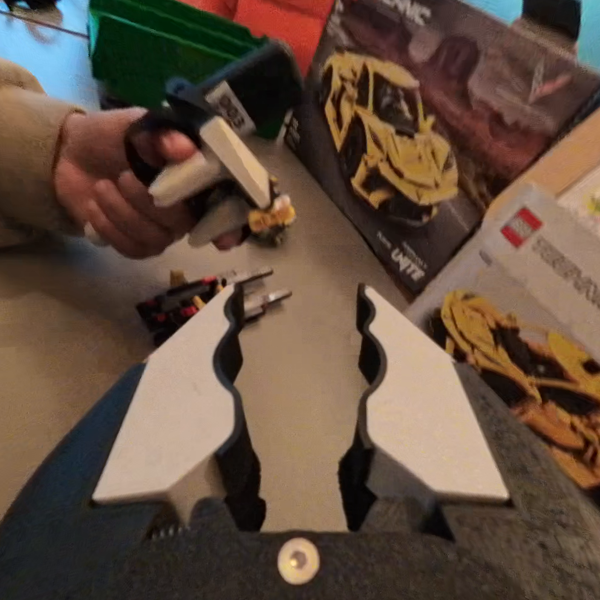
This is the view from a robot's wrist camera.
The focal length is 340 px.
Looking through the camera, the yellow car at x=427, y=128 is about 422 millimeters away.
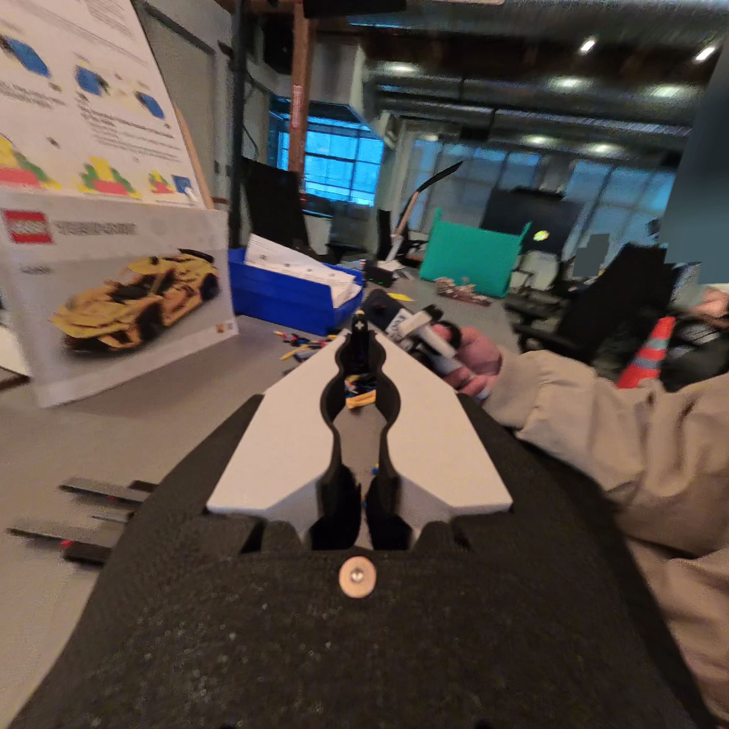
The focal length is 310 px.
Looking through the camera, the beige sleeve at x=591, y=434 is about 328 millimeters away.
